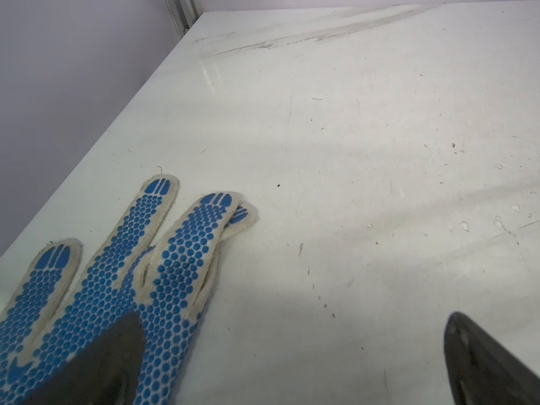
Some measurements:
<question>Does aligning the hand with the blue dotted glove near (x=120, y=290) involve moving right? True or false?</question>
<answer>false</answer>
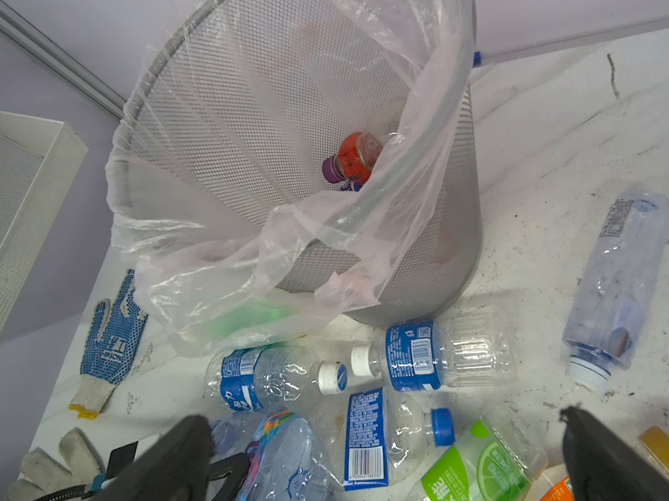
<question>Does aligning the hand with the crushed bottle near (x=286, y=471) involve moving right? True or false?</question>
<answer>false</answer>
